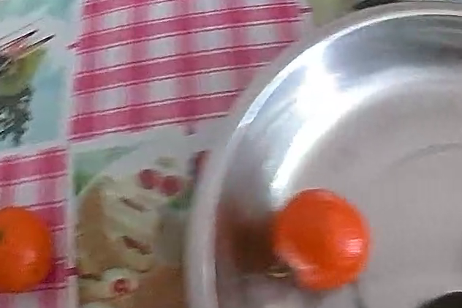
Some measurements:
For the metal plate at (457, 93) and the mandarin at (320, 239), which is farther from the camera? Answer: the metal plate
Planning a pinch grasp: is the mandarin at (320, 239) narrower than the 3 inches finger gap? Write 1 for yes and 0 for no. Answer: 1
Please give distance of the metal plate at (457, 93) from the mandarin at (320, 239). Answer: approx. 4.4 inches
